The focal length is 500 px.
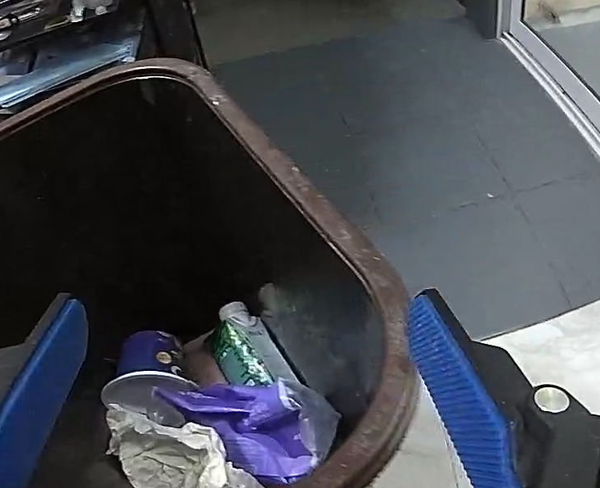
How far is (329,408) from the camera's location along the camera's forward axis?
1.179 ft

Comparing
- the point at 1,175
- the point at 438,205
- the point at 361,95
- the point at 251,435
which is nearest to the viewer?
the point at 1,175

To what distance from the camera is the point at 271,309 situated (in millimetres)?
476

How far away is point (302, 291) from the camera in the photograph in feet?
0.950

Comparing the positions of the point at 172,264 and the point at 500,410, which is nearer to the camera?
the point at 500,410

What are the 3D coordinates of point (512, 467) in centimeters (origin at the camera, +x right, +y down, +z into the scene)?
(3.4, 3.7, 7.0)

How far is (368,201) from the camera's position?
1.062 m

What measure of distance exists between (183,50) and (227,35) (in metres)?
0.787

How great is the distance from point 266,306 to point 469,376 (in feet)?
1.313

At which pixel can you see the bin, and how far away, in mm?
[394, 321], 176 mm

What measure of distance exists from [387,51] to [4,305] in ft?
4.451

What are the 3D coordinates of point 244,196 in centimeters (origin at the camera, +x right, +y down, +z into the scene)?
(-3.3, -2.8, 29.6)

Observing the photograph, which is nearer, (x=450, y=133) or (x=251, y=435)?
(x=251, y=435)

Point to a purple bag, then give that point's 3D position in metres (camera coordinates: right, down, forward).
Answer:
[247, 415], at (-0.037, 0.130, 0.364)

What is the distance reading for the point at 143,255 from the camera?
42.3 centimetres

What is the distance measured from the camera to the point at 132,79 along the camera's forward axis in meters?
0.316

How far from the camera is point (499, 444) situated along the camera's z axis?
0.243ft

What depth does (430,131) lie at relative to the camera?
117.0cm

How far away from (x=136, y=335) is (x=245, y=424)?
15.3 cm
